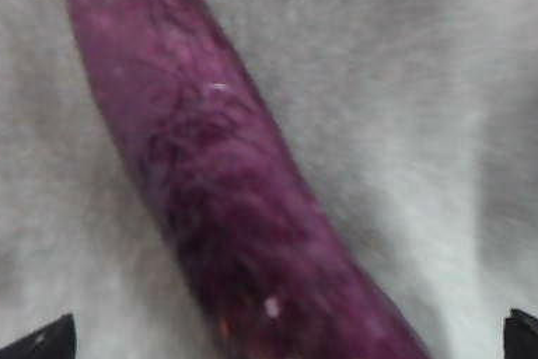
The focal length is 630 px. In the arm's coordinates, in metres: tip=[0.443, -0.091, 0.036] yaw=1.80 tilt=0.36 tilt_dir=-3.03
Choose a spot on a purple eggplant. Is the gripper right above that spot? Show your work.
Purple eggplant: at (252, 218)
Spot straight below the gripper: (291, 334)
Error right in the picture ≈ -0.008 m
Error up in the picture ≈ 0.024 m
Picture right, in the arm's axes = (cos(yaw), sin(yaw)) = (cos(1.80), sin(1.80)) = (-0.227, 0.974)
Picture up, in the arm's axes = (-sin(yaw), cos(yaw)) = (-0.974, -0.227)
Move = error right · picture right + error up · picture up = -0.008 · (-0.227, 0.974) + 0.024 · (-0.974, -0.227) = (-0.022, -0.013) m
Goal = tip + move = (0.443, -0.091) + (-0.022, -0.013) = (0.421, -0.104) m
Length of the move = √((-0.022)² + (-0.013)²) = 0.026 m
Lined up (within 0.02 m)? 0.026 ≥ 0.02, so no
